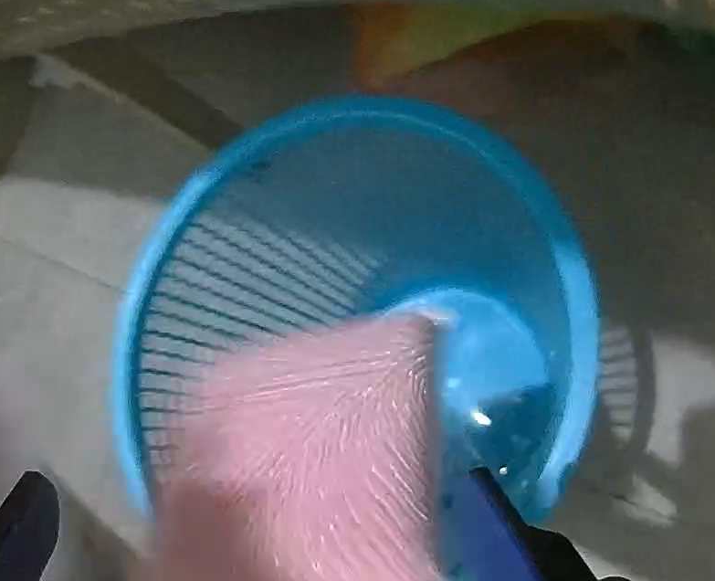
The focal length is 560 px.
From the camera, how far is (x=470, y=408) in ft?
1.294

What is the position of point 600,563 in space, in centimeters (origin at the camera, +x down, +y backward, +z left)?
(18.6, -34.0, -18.1)

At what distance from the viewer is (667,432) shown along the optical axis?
34.7 cm

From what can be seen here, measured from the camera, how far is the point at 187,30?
2.241 ft

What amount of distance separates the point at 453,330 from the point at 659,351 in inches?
6.24

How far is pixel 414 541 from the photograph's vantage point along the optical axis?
0.116 meters

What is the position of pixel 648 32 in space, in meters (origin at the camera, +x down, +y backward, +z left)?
(-0.226, -0.409, -0.264)

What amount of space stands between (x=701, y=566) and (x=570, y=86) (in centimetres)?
38.7

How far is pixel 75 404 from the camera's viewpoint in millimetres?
622

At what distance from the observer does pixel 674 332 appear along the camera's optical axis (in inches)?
14.27

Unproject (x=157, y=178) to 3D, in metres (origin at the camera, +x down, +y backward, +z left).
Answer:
(-0.142, -0.654, 0.242)

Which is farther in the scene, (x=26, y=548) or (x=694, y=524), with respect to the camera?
(x=694, y=524)

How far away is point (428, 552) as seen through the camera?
11.5 centimetres

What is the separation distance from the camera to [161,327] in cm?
31.5

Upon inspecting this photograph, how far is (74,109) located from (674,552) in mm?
967

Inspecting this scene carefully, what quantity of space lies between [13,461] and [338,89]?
65.2 centimetres

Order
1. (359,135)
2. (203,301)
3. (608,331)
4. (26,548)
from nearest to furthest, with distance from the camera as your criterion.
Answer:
(26,548) < (359,135) < (203,301) < (608,331)

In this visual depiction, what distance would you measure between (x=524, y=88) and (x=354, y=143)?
234 millimetres

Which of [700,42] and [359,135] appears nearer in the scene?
[359,135]

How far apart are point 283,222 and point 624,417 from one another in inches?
10.75

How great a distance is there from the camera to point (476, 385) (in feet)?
1.305

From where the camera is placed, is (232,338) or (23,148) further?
(23,148)

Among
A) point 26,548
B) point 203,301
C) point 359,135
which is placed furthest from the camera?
point 203,301
